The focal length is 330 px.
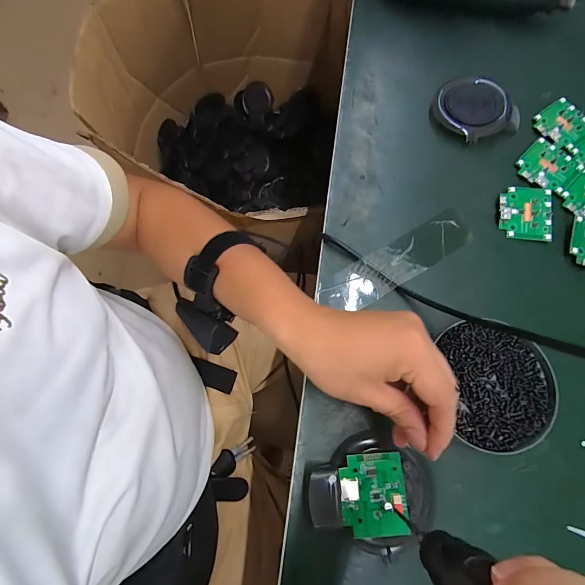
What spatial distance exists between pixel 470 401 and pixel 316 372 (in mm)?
153

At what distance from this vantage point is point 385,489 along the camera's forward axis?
0.267 meters

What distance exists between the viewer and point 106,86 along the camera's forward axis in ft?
2.103

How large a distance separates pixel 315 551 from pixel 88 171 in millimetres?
373

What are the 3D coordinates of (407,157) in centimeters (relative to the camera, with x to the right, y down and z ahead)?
(13.1, -15.5, 37.8)

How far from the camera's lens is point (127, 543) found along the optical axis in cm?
27.8

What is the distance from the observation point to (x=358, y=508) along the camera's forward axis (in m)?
0.262

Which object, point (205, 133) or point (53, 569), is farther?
point (205, 133)

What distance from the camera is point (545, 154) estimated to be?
373mm

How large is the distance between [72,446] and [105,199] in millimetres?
197

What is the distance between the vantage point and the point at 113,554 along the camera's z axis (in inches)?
10.53

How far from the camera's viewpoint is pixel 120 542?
0.892ft

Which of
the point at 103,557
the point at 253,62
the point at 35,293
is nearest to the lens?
the point at 35,293

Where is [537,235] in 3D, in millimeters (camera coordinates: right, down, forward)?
(260, -61, 350)

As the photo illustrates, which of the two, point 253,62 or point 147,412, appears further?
point 253,62

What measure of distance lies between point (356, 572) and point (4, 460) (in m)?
0.262

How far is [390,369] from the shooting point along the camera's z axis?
213 millimetres

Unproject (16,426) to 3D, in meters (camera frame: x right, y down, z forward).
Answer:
(-0.164, 0.079, 0.196)

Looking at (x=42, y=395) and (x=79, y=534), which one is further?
(x=79, y=534)

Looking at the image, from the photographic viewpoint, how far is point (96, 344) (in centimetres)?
25.8

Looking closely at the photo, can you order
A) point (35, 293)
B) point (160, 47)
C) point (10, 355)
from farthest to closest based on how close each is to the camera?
point (160, 47)
point (35, 293)
point (10, 355)

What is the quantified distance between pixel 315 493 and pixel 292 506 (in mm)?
32

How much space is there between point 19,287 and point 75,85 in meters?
0.569
